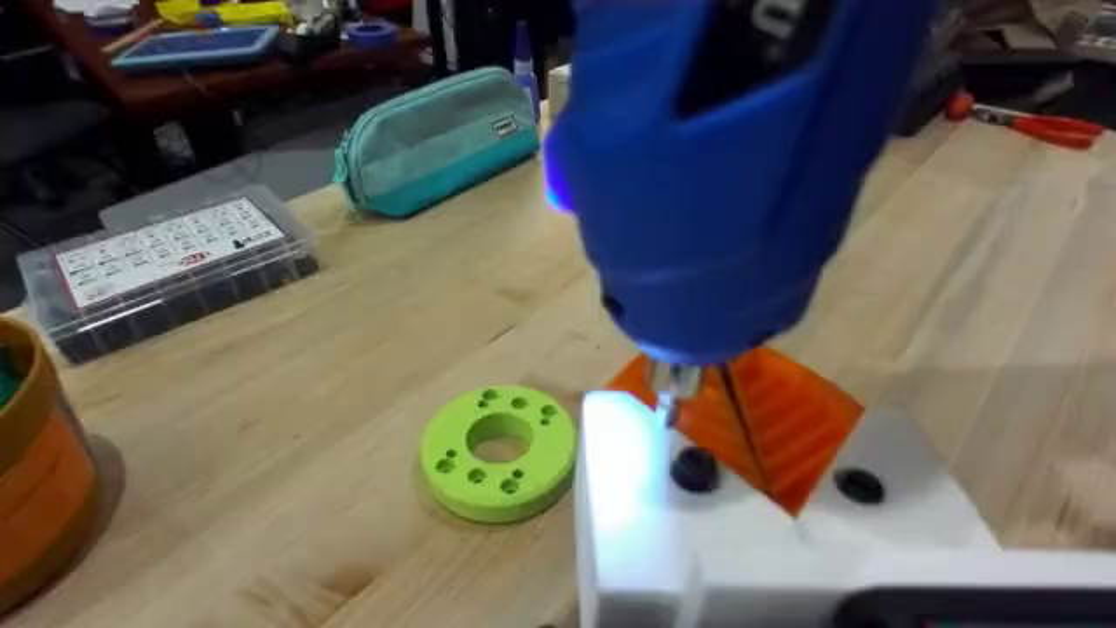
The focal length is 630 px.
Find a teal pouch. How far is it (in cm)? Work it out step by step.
Position in the image: (436, 129)
Edge pixels: (410, 91), (460, 193)
Span in the image = √((460 - 410)² + (193 - 91)²) = 114 px
True span ≈ 10.6 cm
Depth = focal length × true span / span in the image = 630 × 10.6 / 114 = 58.6 cm
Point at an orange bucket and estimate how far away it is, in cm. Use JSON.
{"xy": [35, 489], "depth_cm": 29.2}
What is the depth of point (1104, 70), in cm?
84.5
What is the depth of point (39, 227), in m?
2.40
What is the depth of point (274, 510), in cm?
35.0
